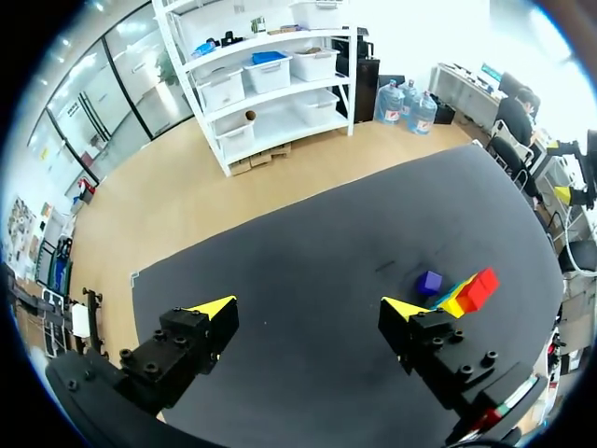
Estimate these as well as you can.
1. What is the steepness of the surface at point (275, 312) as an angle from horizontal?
0 deg
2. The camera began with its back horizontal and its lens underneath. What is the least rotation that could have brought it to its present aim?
30 deg
